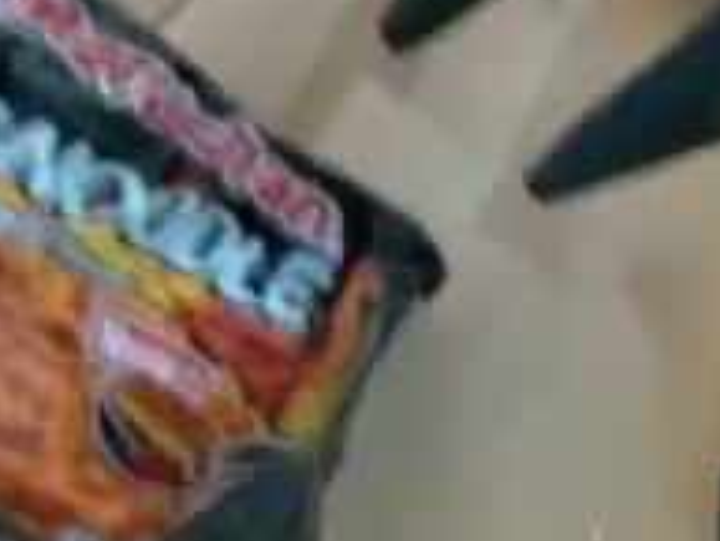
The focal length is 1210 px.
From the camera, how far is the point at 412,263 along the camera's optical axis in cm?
25.6

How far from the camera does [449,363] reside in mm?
275

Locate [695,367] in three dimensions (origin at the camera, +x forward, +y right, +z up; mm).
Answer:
(308, 87, -25)

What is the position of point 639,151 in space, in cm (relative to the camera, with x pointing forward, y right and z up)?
(20.5, 4.8, 2.0)

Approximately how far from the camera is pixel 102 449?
195 mm

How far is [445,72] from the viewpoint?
0.319m

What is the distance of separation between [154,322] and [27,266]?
0.023m

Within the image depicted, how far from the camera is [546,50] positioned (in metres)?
0.342

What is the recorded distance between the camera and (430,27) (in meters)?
0.231

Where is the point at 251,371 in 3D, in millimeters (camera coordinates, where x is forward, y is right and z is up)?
(214, -19, -18)

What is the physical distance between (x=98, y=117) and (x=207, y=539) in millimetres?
155

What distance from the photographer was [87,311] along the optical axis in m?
0.204

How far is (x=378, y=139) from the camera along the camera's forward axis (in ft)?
0.976

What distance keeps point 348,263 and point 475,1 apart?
0.186 feet

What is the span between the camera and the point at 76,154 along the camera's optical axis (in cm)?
22.2
